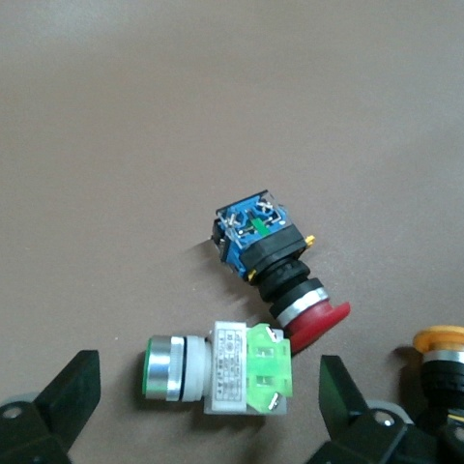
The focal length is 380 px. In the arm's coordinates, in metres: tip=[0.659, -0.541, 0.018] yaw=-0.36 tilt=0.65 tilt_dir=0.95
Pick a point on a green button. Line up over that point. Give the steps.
Green button: at (234, 366)
Spot straight below the gripper: (210, 377)
Offset right in the image ≈ 0.008 m
Offset up in the image ≈ 0.002 m
Image right, in the arm's axes = (cos(yaw), sin(yaw)) = (cos(-0.36), sin(-0.36)) = (0.936, -0.352)
Image up, in the arm's axes = (-sin(yaw), cos(yaw)) = (0.352, 0.936)
Move = offset right × image right + offset up × image up = 0.008 × (0.936, -0.352) + 0.002 × (0.352, 0.936) = (0.008, -0.001) m
Goal = tip + move = (0.659, -0.541) + (0.008, -0.001) = (0.667, -0.542) m
Length of the move = √(0.008² + (-0.001)²) = 0.008 m
Lined up to begin with (within 0.02 m)? 0.008 < 0.02, so yes
